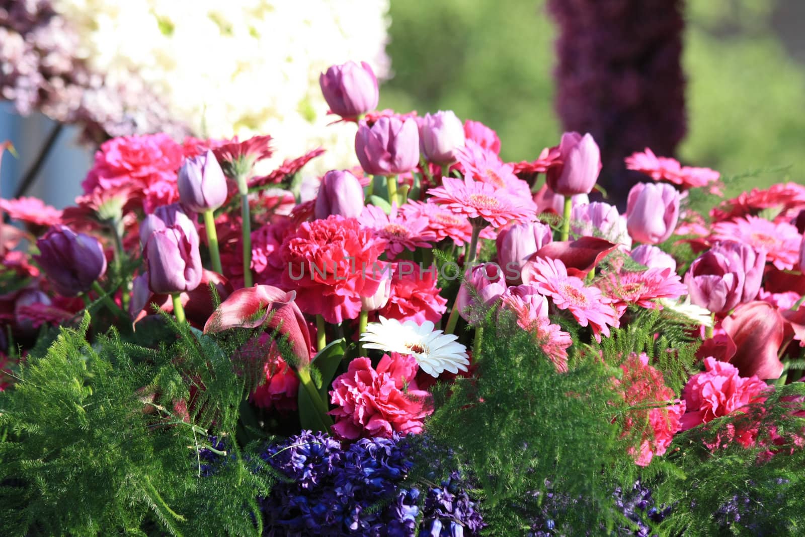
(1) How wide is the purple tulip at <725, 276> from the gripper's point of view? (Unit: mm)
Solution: 62 mm
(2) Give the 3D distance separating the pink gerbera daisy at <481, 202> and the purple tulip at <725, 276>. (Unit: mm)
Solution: 187 mm
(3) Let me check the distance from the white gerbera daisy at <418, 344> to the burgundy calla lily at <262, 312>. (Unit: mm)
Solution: 108 mm
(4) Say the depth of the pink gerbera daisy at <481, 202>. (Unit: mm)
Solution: 820 mm
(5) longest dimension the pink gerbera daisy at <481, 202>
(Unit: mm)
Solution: 76 mm
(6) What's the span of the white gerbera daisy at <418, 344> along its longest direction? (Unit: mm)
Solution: 73 mm
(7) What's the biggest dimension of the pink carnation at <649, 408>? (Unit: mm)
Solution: 68 mm
